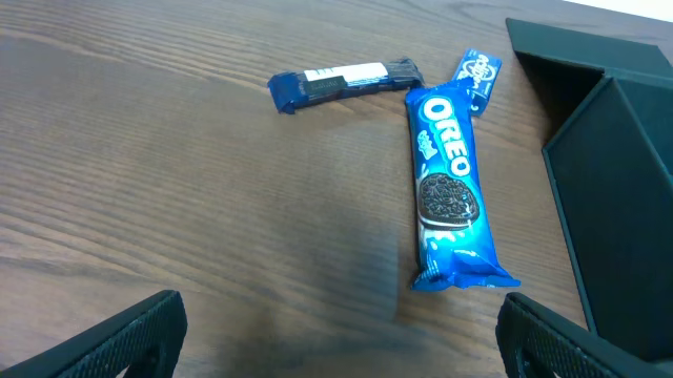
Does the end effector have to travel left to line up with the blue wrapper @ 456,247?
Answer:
Nope
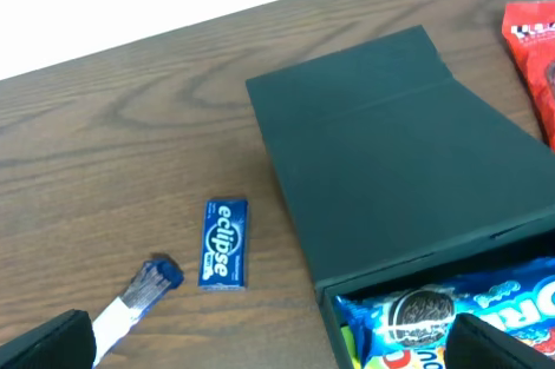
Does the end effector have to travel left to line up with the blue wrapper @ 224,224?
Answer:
Yep
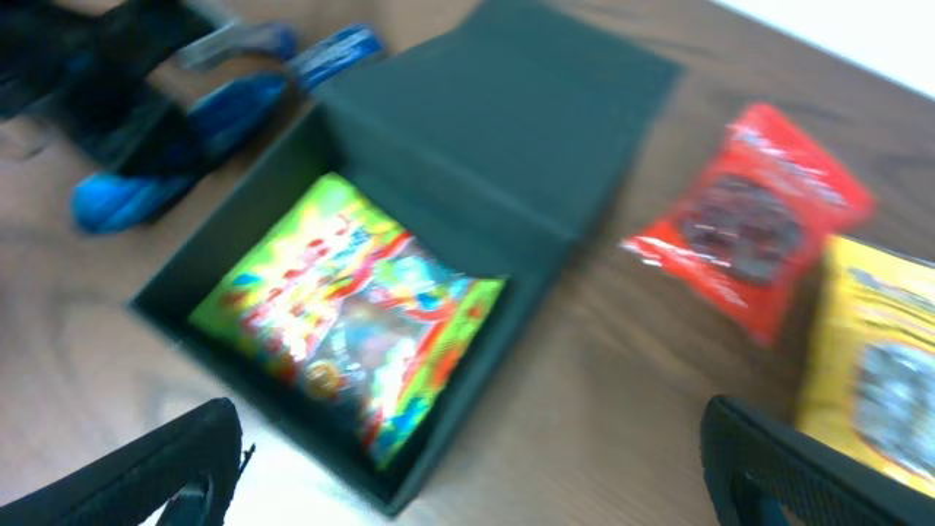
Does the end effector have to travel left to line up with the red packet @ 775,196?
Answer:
Nope
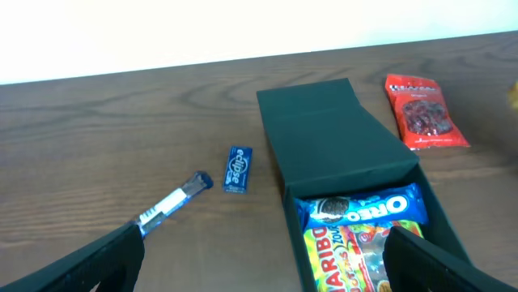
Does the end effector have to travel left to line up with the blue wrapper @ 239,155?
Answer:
Yep
